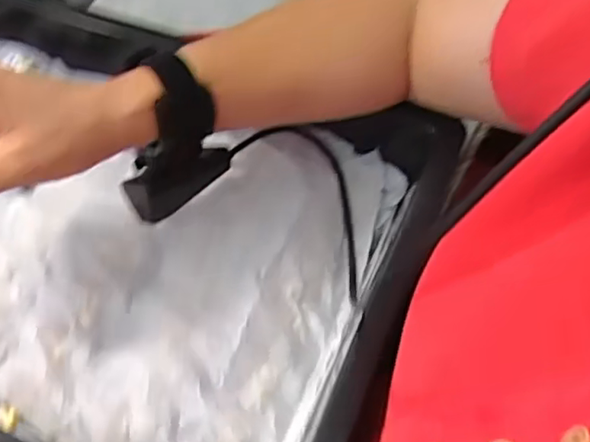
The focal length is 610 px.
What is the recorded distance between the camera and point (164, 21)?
0.606m

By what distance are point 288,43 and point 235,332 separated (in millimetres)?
177

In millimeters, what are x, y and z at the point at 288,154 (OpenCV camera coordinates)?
(-9, -46, 451)

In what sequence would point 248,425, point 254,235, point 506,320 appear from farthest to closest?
point 254,235, point 248,425, point 506,320

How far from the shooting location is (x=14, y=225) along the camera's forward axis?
42.2cm

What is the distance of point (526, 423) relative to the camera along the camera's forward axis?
0.240m

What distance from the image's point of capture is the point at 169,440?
1.143ft

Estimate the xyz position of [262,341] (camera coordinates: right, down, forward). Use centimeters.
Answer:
(-2.3, 7.8, 39.0)

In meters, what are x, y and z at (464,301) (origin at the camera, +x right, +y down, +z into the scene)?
(0.064, 0.033, 0.262)

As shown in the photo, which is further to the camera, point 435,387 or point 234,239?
point 234,239

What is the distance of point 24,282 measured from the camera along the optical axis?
403 millimetres

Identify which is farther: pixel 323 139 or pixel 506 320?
pixel 323 139

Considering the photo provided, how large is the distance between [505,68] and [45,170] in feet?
0.762

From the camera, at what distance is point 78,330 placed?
1.269ft

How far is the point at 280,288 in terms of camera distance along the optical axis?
403 millimetres

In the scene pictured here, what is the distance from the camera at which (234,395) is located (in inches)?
14.64

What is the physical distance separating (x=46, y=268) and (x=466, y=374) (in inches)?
11.43

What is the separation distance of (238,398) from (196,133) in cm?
16.4

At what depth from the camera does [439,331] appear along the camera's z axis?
0.877 feet

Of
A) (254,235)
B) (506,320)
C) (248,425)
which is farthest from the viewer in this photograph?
(254,235)

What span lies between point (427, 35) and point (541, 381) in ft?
0.659

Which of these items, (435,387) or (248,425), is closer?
(435,387)

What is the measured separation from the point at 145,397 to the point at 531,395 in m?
0.216
